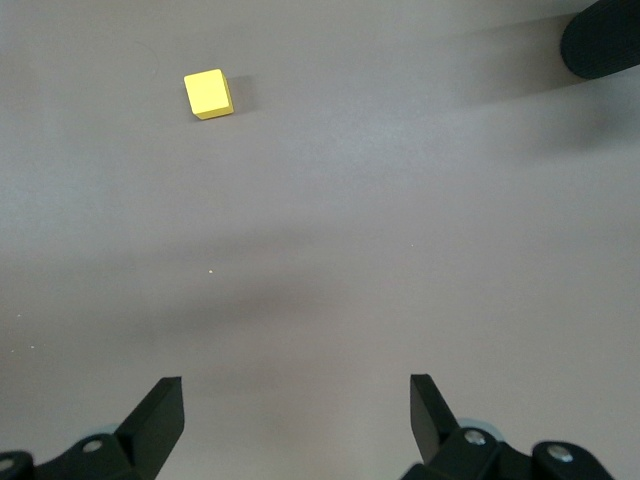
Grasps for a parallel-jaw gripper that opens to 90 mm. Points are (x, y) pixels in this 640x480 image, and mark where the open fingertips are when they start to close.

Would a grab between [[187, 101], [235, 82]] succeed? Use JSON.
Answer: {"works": true}

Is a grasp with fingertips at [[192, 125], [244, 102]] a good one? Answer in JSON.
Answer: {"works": true}

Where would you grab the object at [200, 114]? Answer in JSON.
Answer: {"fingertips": [[187, 102], [237, 91]]}

